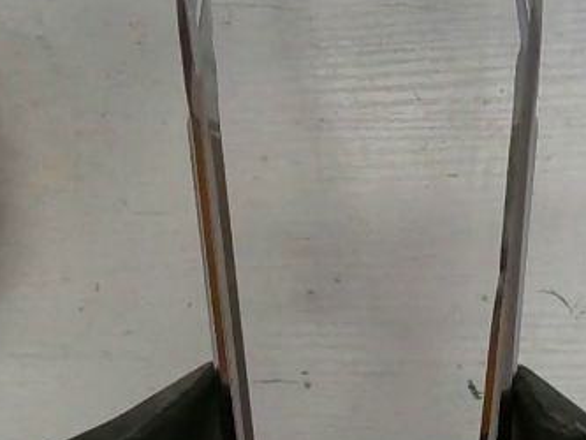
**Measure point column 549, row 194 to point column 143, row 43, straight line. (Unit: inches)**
6.0 inches

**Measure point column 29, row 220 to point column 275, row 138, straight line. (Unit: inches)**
3.8 inches

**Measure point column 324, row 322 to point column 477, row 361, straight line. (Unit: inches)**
2.3 inches

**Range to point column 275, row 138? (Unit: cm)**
25.1 centimeters

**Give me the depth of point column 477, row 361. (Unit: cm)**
24.3 centimeters

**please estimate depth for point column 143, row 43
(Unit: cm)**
25.8 centimeters

